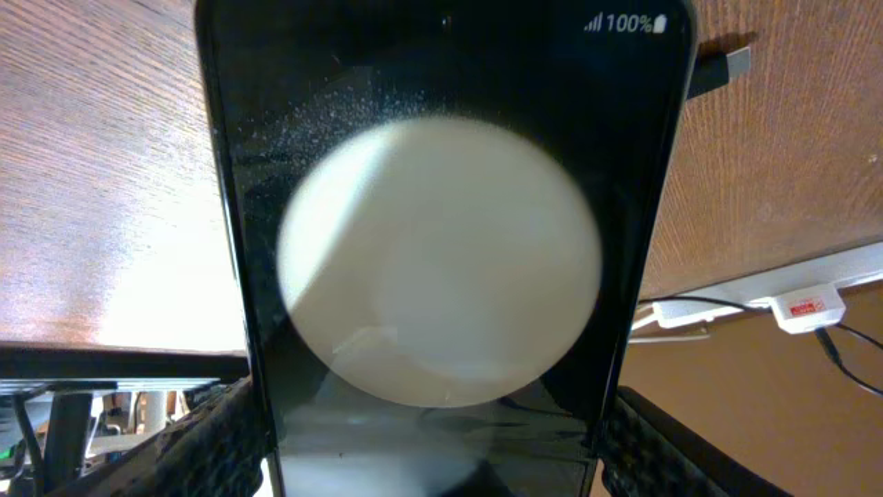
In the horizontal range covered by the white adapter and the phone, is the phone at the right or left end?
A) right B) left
B) left
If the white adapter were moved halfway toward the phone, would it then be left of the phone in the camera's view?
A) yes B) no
B) no
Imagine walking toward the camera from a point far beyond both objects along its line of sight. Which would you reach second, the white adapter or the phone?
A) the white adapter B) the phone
B) the phone
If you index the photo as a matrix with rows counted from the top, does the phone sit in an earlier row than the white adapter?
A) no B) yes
B) yes
